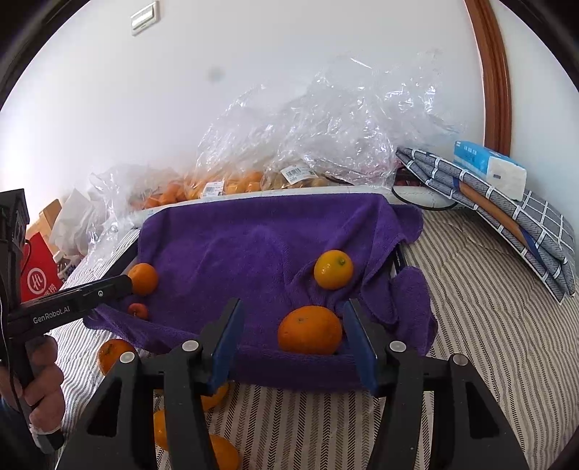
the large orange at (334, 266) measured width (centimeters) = 3
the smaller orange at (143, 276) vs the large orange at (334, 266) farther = smaller orange
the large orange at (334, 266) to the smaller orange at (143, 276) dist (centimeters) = 20
